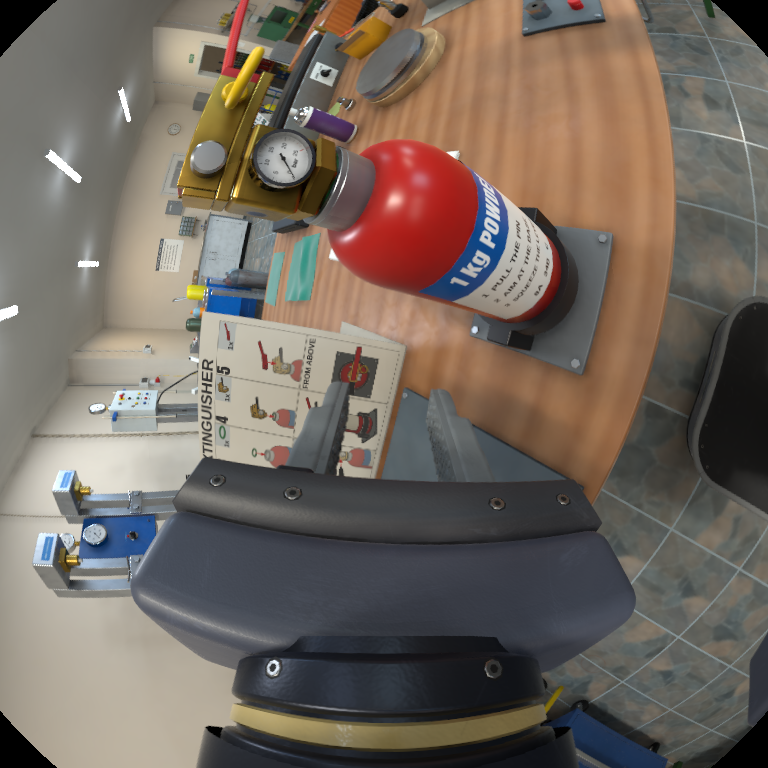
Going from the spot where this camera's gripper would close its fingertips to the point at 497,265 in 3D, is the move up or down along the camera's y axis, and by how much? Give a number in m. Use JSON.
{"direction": "up", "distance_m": 0.076}

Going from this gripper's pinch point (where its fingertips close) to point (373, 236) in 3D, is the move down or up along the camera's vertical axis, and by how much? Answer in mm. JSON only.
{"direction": "up", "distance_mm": 76}

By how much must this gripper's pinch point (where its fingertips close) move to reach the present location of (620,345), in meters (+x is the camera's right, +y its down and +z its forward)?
(0.207, -0.044, 0.047)

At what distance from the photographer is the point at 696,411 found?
482mm

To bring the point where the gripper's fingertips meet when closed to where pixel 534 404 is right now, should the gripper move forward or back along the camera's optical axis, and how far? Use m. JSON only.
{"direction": "forward", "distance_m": 0.119}

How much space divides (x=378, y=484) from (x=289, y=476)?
2.3 cm

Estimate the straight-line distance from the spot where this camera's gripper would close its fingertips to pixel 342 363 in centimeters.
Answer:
26.9

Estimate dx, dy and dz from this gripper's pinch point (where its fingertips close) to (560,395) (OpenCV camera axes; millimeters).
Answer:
(168, 2, 96)

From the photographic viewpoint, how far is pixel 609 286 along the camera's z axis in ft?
0.704

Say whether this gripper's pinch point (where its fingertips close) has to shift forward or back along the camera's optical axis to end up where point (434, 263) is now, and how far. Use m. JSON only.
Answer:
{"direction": "back", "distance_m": 0.027}

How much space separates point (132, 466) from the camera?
79.26 inches

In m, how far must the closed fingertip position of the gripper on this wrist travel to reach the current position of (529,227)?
0.145

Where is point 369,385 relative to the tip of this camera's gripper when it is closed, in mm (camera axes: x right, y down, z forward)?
(-23, -7, 274)

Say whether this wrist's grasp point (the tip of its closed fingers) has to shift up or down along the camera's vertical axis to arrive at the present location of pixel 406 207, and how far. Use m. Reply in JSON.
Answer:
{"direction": "up", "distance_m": 0.085}

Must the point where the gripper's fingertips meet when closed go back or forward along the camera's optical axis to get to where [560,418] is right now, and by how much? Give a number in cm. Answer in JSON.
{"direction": "forward", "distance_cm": 9.6}

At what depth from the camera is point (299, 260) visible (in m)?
0.758

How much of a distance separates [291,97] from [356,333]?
444 mm

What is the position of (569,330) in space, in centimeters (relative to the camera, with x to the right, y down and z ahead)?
(17.3, -5.0, 24.4)

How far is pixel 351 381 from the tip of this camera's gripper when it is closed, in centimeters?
27.4

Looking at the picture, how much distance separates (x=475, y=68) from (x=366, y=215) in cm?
49.0
